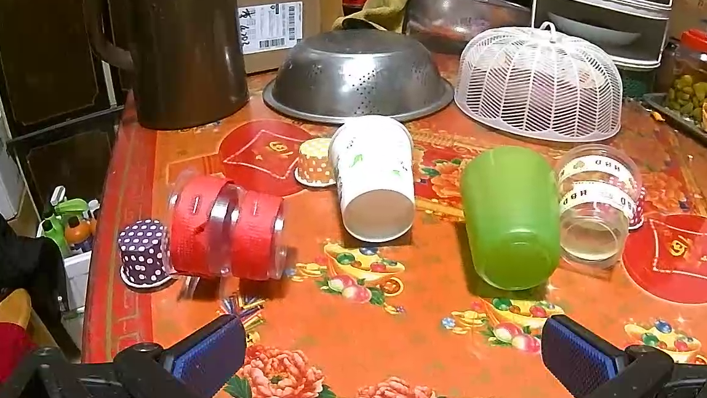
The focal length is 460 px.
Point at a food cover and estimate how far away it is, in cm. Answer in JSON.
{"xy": [538, 82], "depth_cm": 46.6}
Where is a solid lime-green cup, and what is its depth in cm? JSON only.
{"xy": [510, 218], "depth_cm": 27.7}
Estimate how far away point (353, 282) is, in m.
0.307
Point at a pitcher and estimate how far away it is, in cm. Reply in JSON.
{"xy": [178, 24], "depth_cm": 44.7}
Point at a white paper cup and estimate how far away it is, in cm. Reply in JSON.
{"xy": [375, 178], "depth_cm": 30.9}
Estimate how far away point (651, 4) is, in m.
0.554
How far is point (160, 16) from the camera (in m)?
0.435
